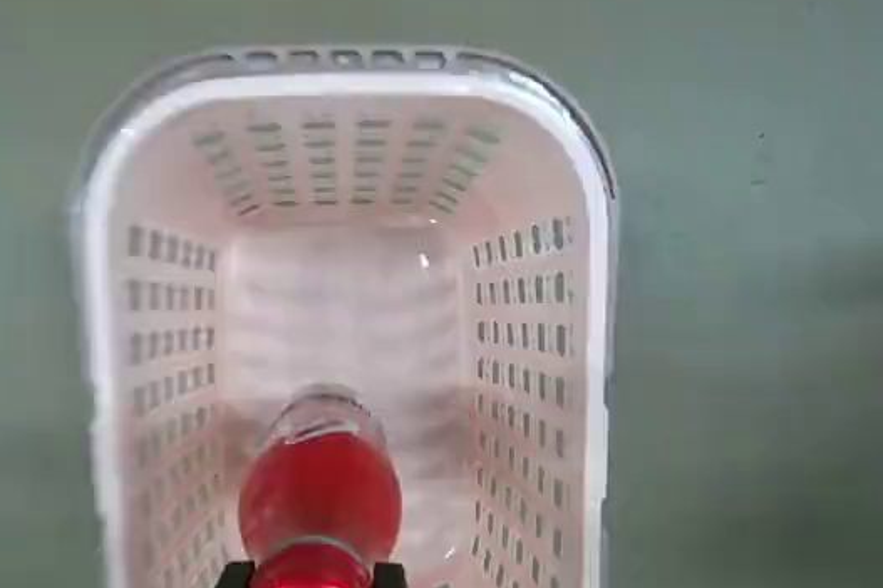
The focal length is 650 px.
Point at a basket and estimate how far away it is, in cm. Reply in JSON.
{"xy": [384, 221], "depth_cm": 39.6}
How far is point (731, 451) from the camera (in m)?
0.43
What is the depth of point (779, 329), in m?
0.42
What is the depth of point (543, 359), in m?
0.29
